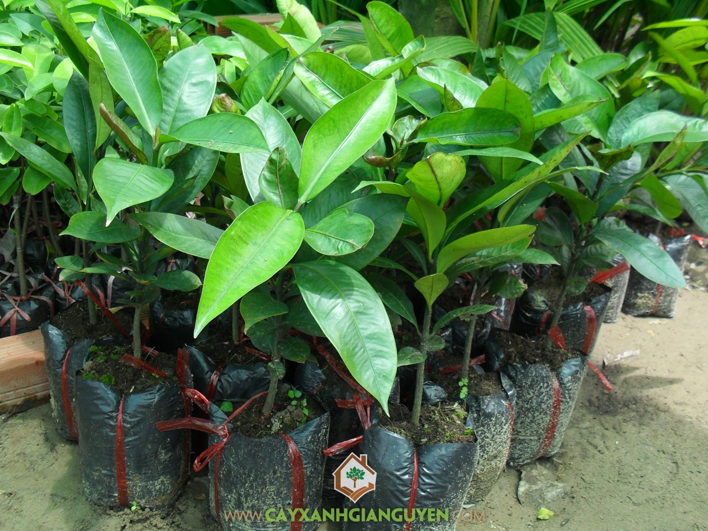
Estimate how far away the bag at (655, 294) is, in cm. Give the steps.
Edges: (667, 238), (647, 316)
Real size ~ 18.4 cm
Size in pixels = sqrt((667 - 647)**2 + (316 - 238)**2) = 81 px
Focal length ~ 720 px
Depth = focal length * real size / size in pixels = 720 * 18.4 / 81 = 163.6 cm
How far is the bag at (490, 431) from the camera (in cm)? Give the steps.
Edges: (486, 373), (482, 501)
Real size ~ 17.0 cm
Size in pixels = sqrt((486 - 482)**2 + (501 - 373)**2) = 128 px
Depth = focal length * real size / size in pixels = 720 * 17.0 / 128 = 95.6 cm
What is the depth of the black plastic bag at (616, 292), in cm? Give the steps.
Edges: (619, 254), (603, 321)
Real size ~ 15.2 cm
Size in pixels = sqrt((619 - 603)**2 + (321 - 254)**2) = 69 px
Depth = focal length * real size / size in pixels = 720 * 15.2 / 69 = 158.6 cm
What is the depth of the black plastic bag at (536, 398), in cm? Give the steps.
Edges: (515, 333), (515, 467)
Real size ~ 19.3 cm
Size in pixels = 467 - 333 = 134 px
Depth = focal length * real size / size in pixels = 720 * 19.3 / 134 = 103.7 cm
